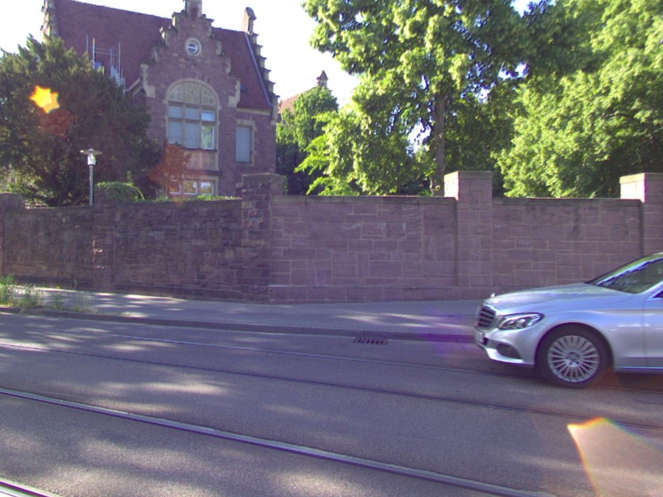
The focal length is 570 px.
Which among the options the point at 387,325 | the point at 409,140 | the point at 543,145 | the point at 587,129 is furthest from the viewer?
the point at 543,145

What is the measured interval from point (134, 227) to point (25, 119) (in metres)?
11.9

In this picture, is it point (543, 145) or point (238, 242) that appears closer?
point (238, 242)

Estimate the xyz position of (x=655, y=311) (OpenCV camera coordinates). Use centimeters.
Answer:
(321, 61, 635)

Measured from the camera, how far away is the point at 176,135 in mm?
34916

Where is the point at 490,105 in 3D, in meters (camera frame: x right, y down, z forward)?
(5.70, -5.12, 21.80)

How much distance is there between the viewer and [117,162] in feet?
69.9

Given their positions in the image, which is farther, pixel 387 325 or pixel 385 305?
pixel 385 305

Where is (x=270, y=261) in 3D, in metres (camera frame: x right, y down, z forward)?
(-1.31, 0.27, 12.19)

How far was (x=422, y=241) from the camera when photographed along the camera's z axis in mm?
12728

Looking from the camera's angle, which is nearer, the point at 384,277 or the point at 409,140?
the point at 384,277

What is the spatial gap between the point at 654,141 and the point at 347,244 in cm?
2794

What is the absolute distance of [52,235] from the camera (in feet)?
50.0

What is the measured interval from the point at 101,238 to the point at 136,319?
192 inches

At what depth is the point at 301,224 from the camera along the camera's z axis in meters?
12.2

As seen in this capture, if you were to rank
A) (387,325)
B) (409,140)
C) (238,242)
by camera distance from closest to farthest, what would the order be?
(387,325)
(238,242)
(409,140)

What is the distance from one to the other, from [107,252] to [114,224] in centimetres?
74

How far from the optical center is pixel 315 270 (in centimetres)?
1231

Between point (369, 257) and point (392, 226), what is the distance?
0.80m

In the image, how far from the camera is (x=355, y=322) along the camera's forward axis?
32.8 feet

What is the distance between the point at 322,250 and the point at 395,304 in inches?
72.9

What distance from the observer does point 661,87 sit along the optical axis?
29.0 m

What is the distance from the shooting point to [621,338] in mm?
6315
